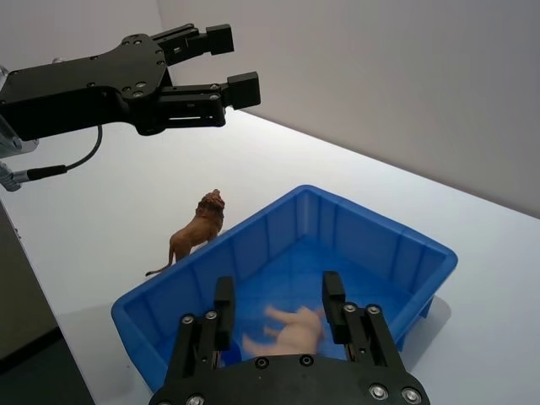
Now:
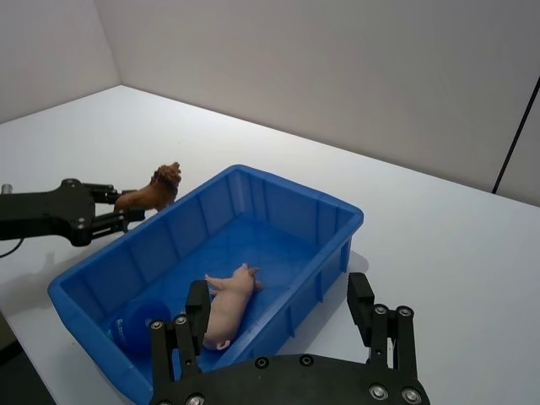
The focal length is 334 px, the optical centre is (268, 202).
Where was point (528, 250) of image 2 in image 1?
out of view
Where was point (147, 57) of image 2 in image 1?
[204, 61]
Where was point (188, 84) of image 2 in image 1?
hidden
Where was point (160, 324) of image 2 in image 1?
on the gripper
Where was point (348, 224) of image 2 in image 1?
[441, 267]
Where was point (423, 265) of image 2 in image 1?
[516, 319]
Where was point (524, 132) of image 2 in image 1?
out of view
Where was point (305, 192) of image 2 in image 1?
[385, 224]
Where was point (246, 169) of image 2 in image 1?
[317, 190]
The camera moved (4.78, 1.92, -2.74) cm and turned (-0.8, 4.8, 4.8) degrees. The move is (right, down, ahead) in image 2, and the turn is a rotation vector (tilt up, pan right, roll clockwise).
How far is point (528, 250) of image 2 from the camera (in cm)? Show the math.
In image 1: out of view, so can't triangulate
Estimated depth: about 36.0 cm
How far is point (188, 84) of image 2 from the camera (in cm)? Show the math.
In image 1: hidden, so can't triangulate
Estimated depth: about 74.8 cm
